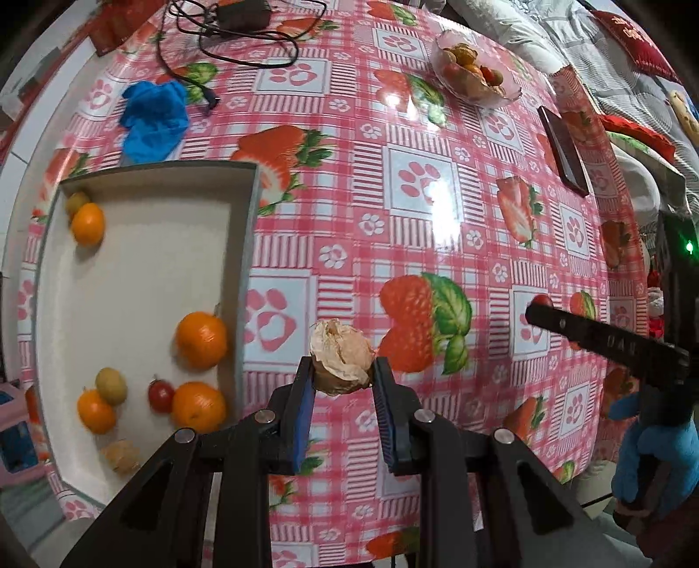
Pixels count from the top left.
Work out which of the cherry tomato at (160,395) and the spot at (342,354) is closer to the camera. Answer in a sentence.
The spot at (342,354) sits closer.
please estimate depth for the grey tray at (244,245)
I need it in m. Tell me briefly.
Depth: 0.149 metres.
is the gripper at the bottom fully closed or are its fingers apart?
Its fingers are apart, so it's partly open rather than fully closed.
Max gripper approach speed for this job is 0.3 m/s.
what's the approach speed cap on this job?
It's capped at 0.3 m/s.
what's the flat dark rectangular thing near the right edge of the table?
It looks like a smartphone.
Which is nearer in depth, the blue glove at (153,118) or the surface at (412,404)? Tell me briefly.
the surface at (412,404)
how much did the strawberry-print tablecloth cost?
Can't tell, the photo doesn't show its price.
